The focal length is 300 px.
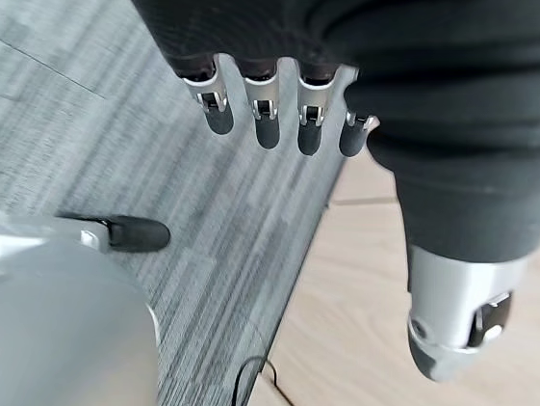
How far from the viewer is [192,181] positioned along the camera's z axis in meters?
0.623

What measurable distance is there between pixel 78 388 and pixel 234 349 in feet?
1.792

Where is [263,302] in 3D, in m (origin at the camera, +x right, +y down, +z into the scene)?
(-0.015, 0.231, 0.684)

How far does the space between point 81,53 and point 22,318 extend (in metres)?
0.544

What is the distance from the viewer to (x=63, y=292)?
18.6 cm

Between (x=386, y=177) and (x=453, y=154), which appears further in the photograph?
(x=386, y=177)

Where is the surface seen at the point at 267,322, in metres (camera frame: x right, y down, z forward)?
(-0.007, 0.280, 0.687)

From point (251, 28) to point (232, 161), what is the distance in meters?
0.595

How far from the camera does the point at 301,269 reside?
2.355 feet

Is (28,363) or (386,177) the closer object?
(28,363)

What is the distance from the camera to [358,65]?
0.063m

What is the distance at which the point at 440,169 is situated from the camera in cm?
5.4

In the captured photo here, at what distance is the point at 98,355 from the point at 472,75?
21.2 cm

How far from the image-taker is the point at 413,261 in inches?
2.83

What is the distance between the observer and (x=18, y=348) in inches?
5.68

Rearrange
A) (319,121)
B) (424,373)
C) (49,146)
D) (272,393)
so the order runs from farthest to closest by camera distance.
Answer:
1. (272,393)
2. (49,146)
3. (319,121)
4. (424,373)

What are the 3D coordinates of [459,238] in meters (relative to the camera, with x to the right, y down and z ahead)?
(0.039, 0.007, 0.059)

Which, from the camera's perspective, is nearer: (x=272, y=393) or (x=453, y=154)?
(x=453, y=154)

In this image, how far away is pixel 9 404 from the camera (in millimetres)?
128

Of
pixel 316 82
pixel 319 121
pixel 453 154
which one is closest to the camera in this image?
pixel 453 154

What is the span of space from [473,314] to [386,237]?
1.597ft

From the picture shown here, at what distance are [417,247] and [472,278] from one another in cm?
1.3

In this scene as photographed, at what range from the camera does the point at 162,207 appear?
0.597 metres
